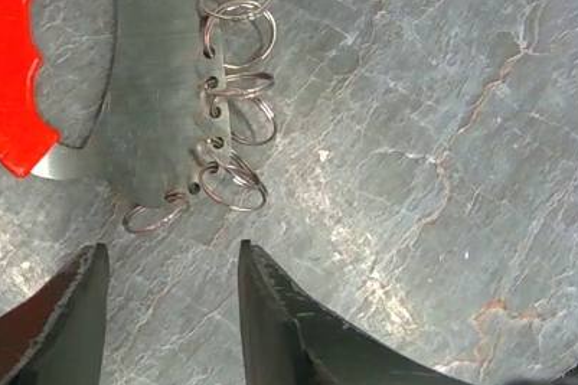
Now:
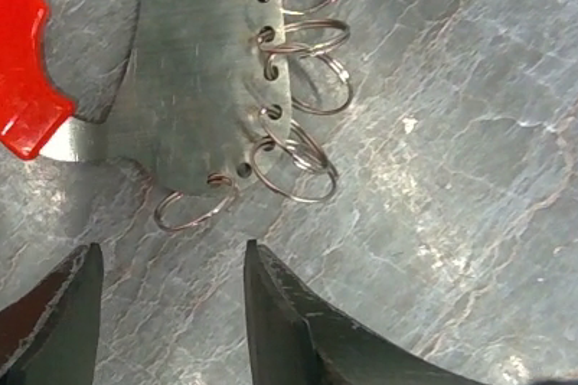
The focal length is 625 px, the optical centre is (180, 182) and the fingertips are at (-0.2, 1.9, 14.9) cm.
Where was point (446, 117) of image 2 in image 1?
[351, 150]
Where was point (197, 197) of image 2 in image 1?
[156, 209]
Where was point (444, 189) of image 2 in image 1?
[352, 206]
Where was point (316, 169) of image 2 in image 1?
[251, 186]
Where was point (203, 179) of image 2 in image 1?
[162, 195]
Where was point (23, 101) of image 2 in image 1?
[20, 130]
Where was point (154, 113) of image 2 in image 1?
[124, 142]
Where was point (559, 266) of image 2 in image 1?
[444, 269]
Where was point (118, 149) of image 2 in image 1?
[94, 169]
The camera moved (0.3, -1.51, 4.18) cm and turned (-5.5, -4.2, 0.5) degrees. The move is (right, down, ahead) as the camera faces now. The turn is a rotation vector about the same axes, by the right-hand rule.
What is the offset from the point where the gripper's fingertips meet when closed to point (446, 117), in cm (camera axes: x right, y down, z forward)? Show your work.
Match in image 1: (351, 150)
Lens distortion: small
Corrected for the turn = (351, 150) rotated by (5.5, 4.2, -0.5) degrees = (403, 86)
Shift in x = 403 - 446 = -43 px
Pixels from centre = 403 - 180 = 223 px
Depth = (focal length × move right - pixels from centre × move ahead) / shift = (625 × 0.3 - 223 × 4.18) / (-43) = (187.5 - 932.14) / (-43) = -744.64 / (-43) = 17.3 cm
Right of the camera = (x - centre x) × depth / focal length = (446 - 180) × 17.3 / 625 = 7.4 cm
Down from the camera = (y - centre y) × depth / focal length = (117 - 182) × 17.3 / 625 = -1.8 cm
From the fingertips = (right, down, depth) - fingertips = (7.4, -1.8, 17.3) - (-0.2, 1.9, 14.9) = (7.6, -3.7, 2.4) cm
Would the fingertips close on that exact spot? no
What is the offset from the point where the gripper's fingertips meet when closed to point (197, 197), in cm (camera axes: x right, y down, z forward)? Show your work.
Match in image 1: (156, 209)
Lens distortion: small
Corrected for the turn = (156, 209) rotated by (5.5, 4.2, -0.5) degrees = (202, 149)
Shift in y = 149 - 197 = -48 px
Pixels from centre = 149 - 182 = -33 px
Depth = (focal length × move down - pixels from centre × move ahead) / shift = (625 × (-1.51) - (-33) × 4.18) / (-48) = (-943.75 - (-137.94)) / (-48) = -805.81 / (-48) = 16.8 cm
Right of the camera = (x - centre x) × depth / focal length = (197 - 180) × 16.8 / 625 = 0.5 cm
Down from the camera = (y - centre y) × depth / focal length = (197 - 182) × 16.8 / 625 = 0.4 cm
From the fingertips = (right, down, depth) - fingertips = (0.5, 0.4, 16.8) - (-0.2, 1.9, 14.9) = (0.7, -1.5, 1.9) cm
Would the fingertips close on that exact spot? no
